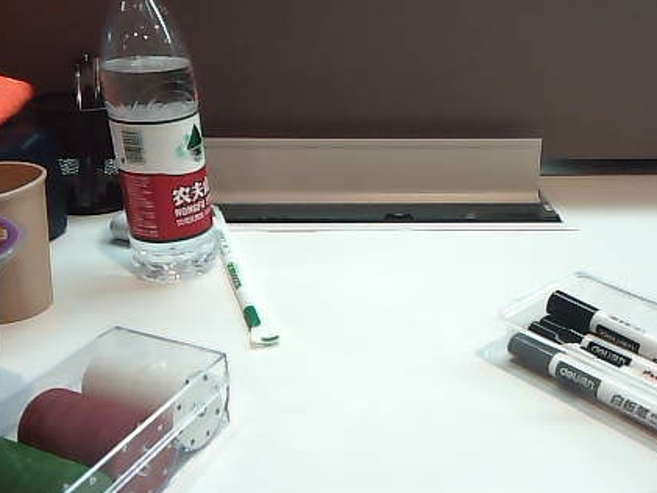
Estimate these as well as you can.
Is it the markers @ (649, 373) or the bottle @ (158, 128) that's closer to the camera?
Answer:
the markers
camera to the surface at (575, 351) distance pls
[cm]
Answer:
40.1cm
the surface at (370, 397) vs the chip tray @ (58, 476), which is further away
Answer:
the surface at (370, 397)
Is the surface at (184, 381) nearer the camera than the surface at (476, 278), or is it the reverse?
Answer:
the surface at (184, 381)
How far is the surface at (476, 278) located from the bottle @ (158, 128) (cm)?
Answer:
25.5cm
